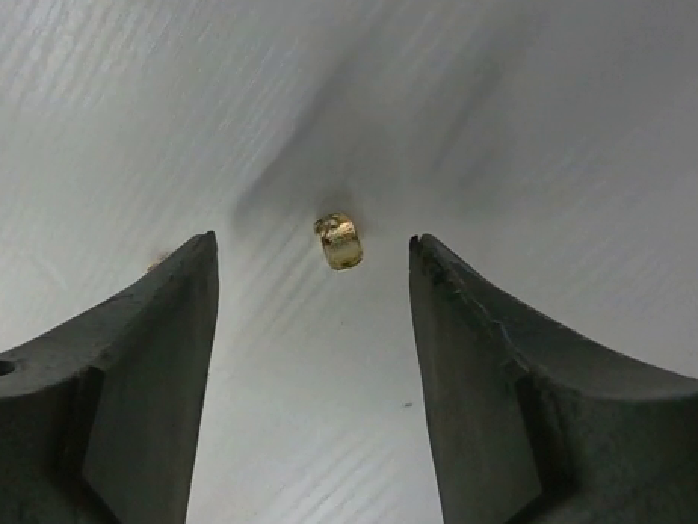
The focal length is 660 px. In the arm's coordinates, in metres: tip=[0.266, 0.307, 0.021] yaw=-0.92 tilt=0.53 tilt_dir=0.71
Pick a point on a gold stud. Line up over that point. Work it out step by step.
Gold stud: at (337, 231)
Going straight down, the gripper lands at: (313, 221)
Offset right in the picture ≈ 0.006 m
Offset up in the picture ≈ -0.002 m
Picture right, in the arm's axes = (cos(yaw), sin(yaw)) = (cos(-0.92), sin(-0.92)) = (0.606, -0.796)
Picture up, in the arm's axes = (-sin(yaw), cos(yaw)) = (0.796, 0.606)
Move = offset right × picture right + offset up × picture up = 0.006 × (0.606, -0.796) + (-0.002) × (0.796, 0.606) = (0.002, -0.006) m
New position = tip + move = (0.266, 0.307) + (0.002, -0.006) = (0.268, 0.301) m
Distance to move = √(0.002² + (-0.006)²) = 0.006 m
Lined up to begin with (within 0.02 m)? 0.006 < 0.02, so yes
